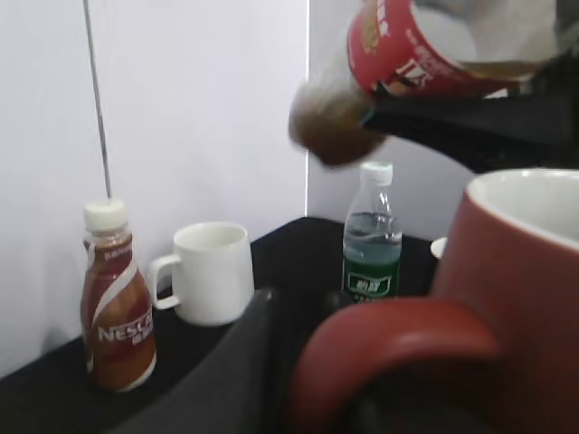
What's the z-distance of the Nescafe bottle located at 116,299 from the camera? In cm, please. 36.4
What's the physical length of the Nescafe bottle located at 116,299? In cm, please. 16.1
